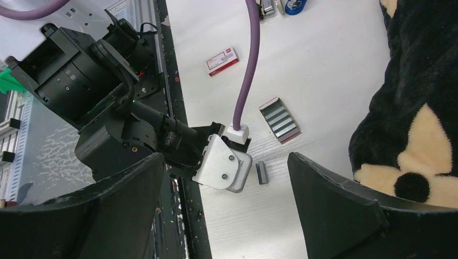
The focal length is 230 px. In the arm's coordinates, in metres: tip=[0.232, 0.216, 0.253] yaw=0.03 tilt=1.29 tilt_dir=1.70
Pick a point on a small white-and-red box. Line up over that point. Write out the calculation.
Small white-and-red box: at (222, 60)
Going straight down, the gripper lands at: (280, 195)
Error right in the picture ≈ -0.095 m
Error up in the picture ≈ 0.274 m
Picture right, in the arm's axes = (cos(yaw), sin(yaw)) = (cos(0.03), sin(0.03)) = (1.000, 0.030)
Picture up, in the arm's axes = (-sin(yaw), cos(yaw)) = (-0.030, 1.000)
Move = error right × picture right + error up × picture up = -0.095 × (1.000, 0.030) + 0.274 × (-0.030, 1.000) = (-0.103, 0.271) m
Goal = tip + move = (0.232, 0.216) + (-0.103, 0.271) = (0.129, 0.487) m
Distance to move = √((-0.103)² + 0.271²) = 0.290 m
Lined up to begin with (within 0.02 m)? 0.290 ≥ 0.02, so no
